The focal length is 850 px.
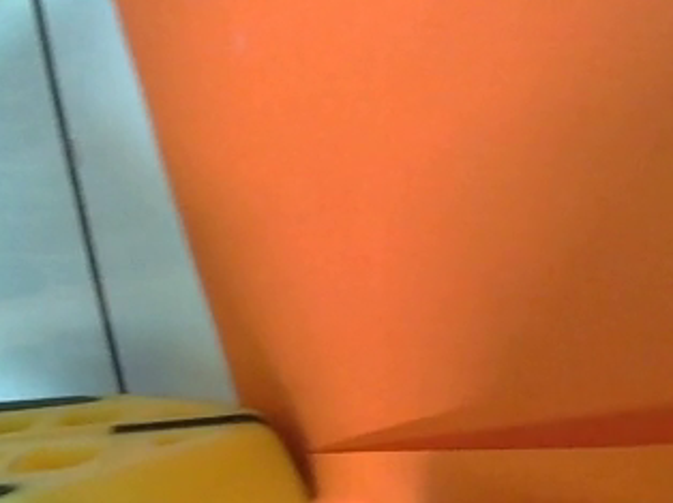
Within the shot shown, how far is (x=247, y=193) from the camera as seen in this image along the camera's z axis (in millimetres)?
120

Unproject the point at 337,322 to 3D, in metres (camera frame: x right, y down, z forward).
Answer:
(0.000, 0.009, 0.108)

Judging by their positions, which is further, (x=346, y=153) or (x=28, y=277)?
(x=28, y=277)

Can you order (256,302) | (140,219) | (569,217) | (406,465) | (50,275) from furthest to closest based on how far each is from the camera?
(50,275) > (140,219) > (256,302) > (406,465) > (569,217)

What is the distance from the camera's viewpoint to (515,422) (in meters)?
0.09

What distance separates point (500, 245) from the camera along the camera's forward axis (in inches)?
3.36

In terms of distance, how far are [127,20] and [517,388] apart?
0.09 metres

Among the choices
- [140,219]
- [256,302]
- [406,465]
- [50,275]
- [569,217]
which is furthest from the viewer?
[50,275]

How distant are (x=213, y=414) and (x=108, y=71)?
62mm

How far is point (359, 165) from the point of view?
10.0 centimetres

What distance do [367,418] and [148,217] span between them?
58 millimetres

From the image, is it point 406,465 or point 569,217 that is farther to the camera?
point 406,465

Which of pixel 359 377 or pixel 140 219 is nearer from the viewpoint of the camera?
pixel 359 377

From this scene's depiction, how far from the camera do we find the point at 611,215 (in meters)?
0.07

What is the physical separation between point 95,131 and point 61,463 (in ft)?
0.21

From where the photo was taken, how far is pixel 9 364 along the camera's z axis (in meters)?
0.22

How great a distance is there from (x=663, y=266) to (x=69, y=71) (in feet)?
0.40

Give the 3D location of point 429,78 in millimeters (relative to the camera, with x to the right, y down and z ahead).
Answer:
(10, -18, 89)

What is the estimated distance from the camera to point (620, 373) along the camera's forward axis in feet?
0.25

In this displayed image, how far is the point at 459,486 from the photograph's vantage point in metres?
0.09

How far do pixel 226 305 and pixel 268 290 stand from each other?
0.042ft

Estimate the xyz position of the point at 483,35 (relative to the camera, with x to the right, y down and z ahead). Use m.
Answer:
(0.014, -0.021, 0.083)

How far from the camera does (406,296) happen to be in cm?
9.7
